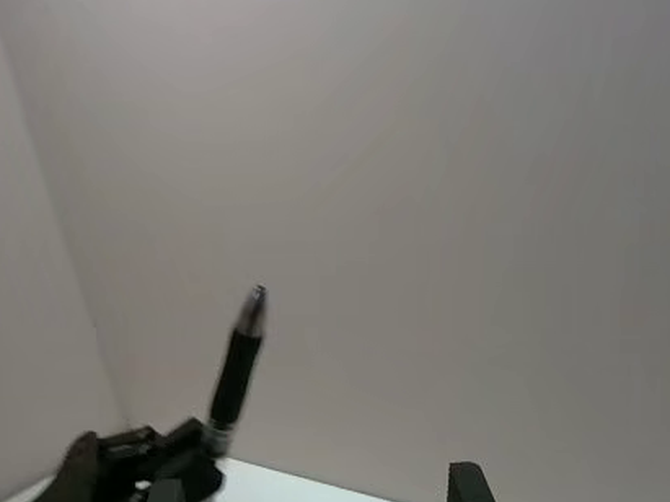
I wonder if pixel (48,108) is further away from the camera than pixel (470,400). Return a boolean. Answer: True
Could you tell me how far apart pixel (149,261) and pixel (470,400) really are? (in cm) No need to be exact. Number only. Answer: 40
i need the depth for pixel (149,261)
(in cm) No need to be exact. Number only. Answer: 73
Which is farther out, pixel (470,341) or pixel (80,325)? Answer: pixel (80,325)
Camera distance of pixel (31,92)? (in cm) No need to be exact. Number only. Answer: 75
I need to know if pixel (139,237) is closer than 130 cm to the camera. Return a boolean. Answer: True
